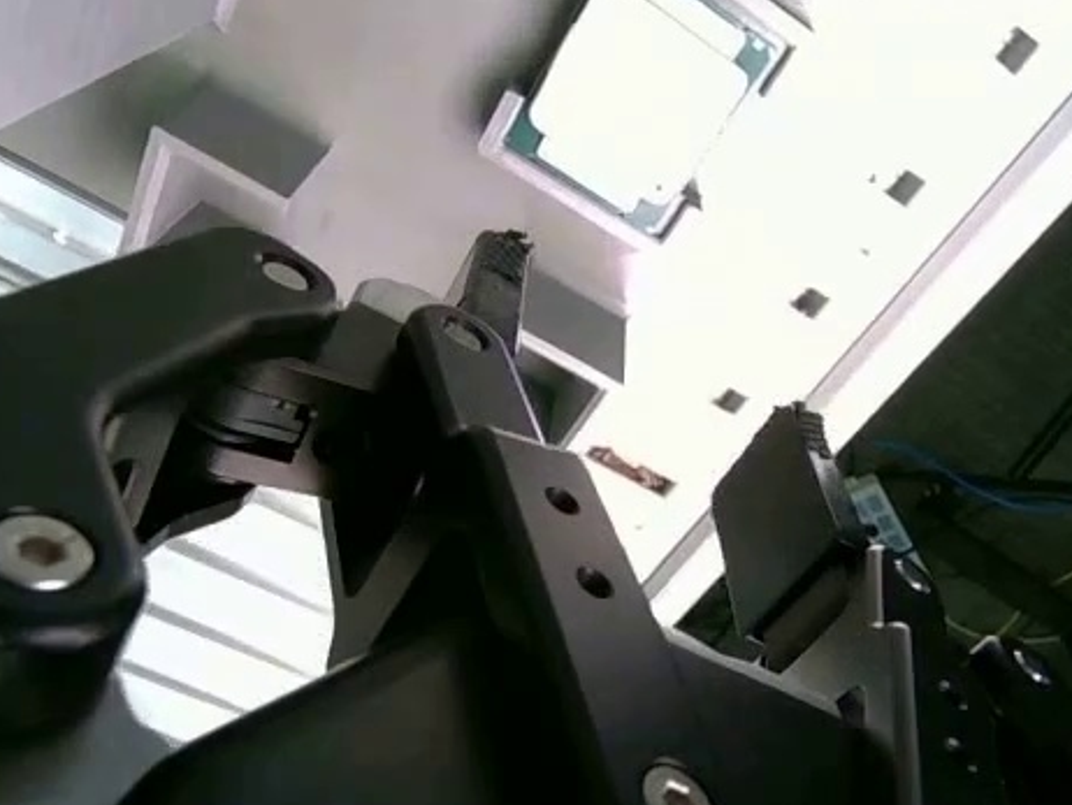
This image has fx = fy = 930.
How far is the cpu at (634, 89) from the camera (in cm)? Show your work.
Actual size ≈ 4.3 cm
Edge pixels: (562, 44), (715, 141)
Size in pixels = √((715 - 562)² + (141 - 44)²) = 181 px
Distance from the camera = focal length · actual size / size in pixels = 930 · 4.3 / 181 = 22.1 cm
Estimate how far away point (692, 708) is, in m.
0.079
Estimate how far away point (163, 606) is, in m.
0.366
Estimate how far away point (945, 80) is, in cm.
23.3
